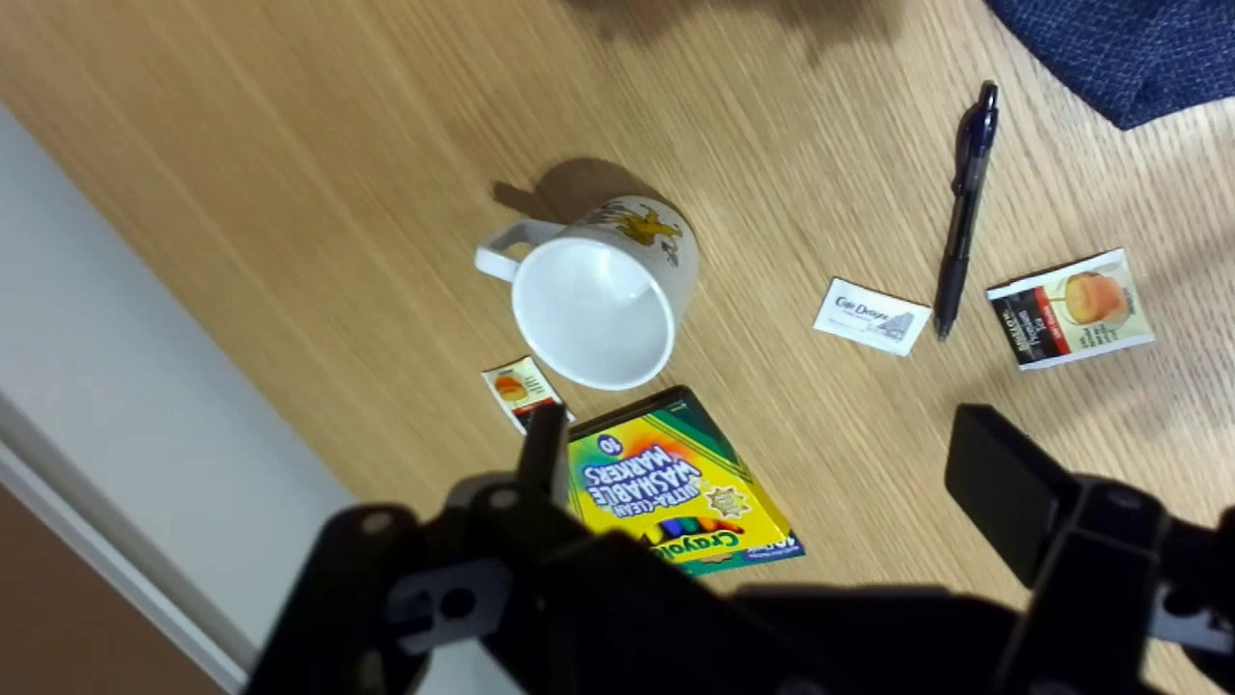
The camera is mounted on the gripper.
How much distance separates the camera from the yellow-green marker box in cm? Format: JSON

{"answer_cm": 53.5}

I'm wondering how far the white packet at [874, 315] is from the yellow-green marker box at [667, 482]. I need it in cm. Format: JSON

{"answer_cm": 20.6}

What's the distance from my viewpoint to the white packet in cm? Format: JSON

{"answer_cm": 41.2}

